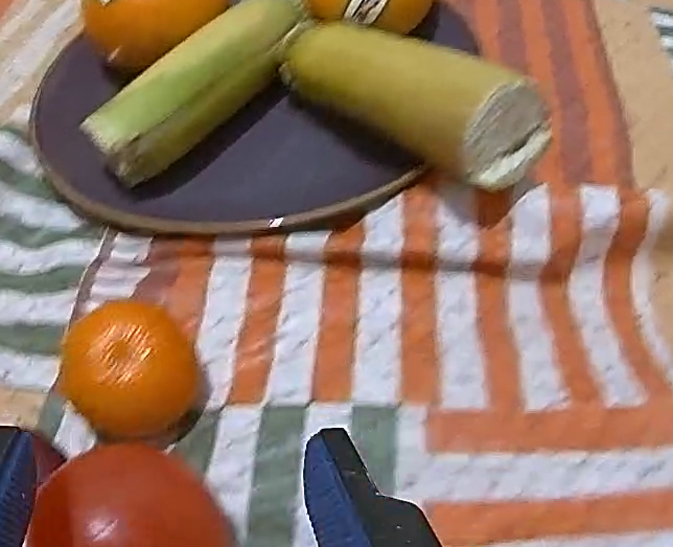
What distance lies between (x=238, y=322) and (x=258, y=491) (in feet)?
0.18

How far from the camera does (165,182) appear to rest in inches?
9.08

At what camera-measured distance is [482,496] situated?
0.511 feet

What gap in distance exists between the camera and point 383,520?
92mm

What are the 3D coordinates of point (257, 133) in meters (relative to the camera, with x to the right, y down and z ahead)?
(-0.030, -0.055, 0.251)

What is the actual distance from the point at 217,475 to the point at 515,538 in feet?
0.26

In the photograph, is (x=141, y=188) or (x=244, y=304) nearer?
(x=244, y=304)

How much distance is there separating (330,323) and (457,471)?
5.9 centimetres

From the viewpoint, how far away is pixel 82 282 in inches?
7.94

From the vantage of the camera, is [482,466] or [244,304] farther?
[244,304]

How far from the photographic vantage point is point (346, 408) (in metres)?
0.17

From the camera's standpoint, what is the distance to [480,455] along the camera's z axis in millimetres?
161

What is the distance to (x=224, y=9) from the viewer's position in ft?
0.88

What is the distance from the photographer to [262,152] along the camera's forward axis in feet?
0.80

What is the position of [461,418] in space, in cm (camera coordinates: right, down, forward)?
(3.4, 3.8, 16.7)

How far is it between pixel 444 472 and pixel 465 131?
0.09m

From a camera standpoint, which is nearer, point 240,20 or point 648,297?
point 648,297
